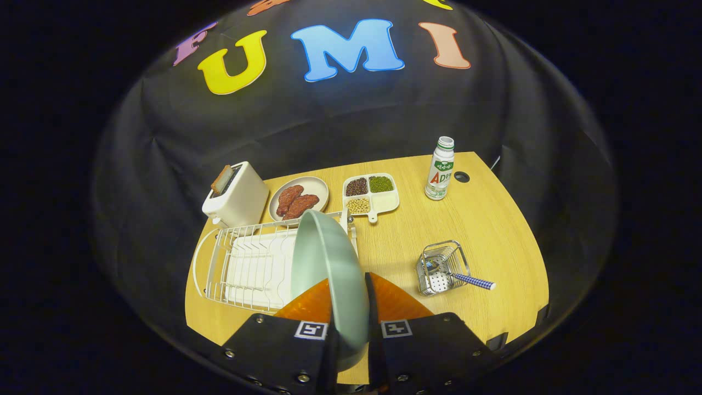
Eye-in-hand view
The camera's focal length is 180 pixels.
### How do the table at pixel (482, 230) and pixel (437, 79) compare, which is closer to the camera?
Options: the table at pixel (482, 230) | pixel (437, 79)
the table at pixel (482, 230)

